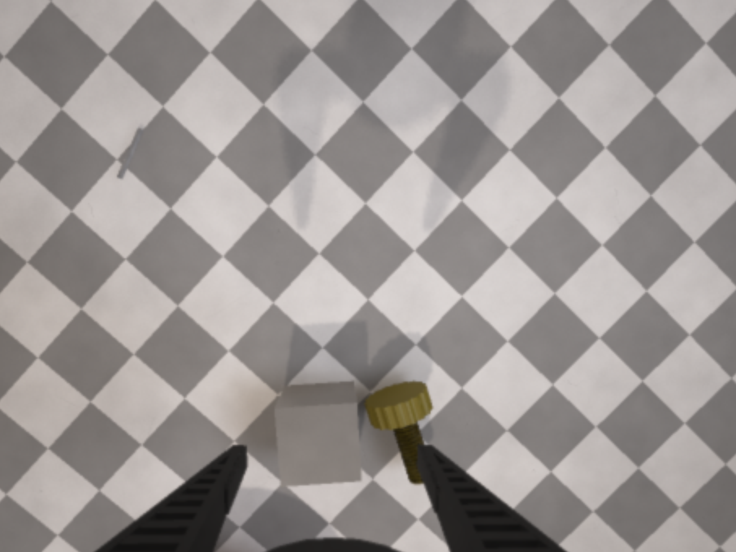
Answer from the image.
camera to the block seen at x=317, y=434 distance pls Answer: 22 cm.
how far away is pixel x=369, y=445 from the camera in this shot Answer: 27 cm.
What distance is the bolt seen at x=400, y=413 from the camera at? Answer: 23 cm.
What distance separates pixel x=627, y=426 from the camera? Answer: 28 cm.
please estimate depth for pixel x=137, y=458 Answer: 26 cm.
